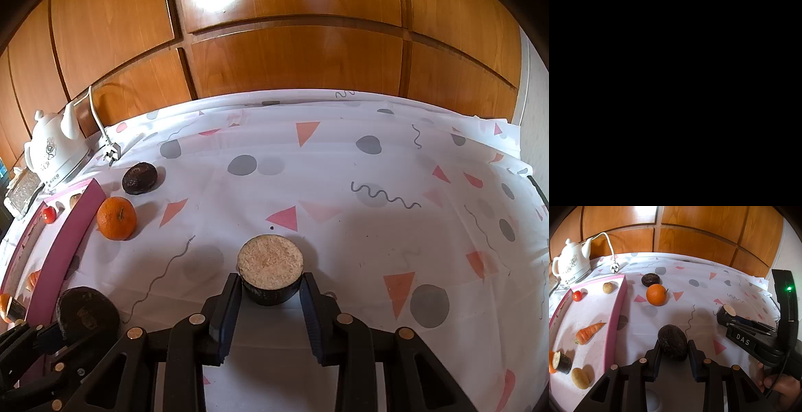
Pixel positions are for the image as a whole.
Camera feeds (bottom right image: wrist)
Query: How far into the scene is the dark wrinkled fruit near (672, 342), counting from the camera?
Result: 0.099 m.
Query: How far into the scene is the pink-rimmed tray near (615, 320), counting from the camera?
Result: 0.123 m.
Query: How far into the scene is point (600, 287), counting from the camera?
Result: 0.175 m.
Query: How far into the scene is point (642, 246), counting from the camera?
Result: 0.312 m.
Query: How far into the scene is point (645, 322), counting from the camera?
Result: 0.148 m.
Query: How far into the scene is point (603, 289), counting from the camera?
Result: 0.160 m.
